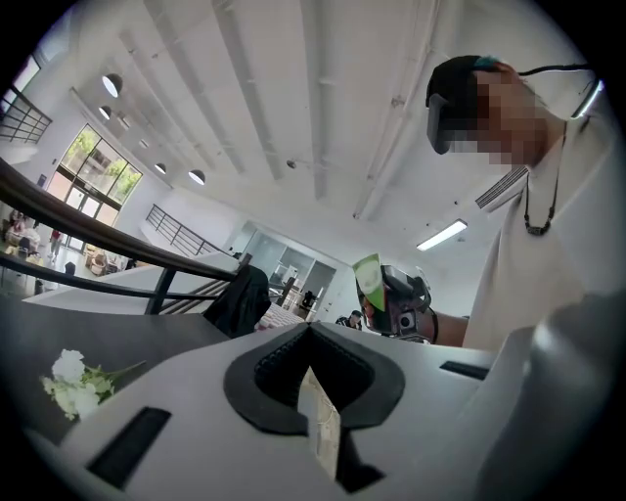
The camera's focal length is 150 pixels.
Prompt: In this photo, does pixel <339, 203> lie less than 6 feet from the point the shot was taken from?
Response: Nope

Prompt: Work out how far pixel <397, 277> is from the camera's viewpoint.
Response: 0.7 feet

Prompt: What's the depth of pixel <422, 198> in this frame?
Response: 7.1 feet

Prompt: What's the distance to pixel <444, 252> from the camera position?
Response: 9.2 feet

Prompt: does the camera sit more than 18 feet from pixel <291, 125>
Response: Nope

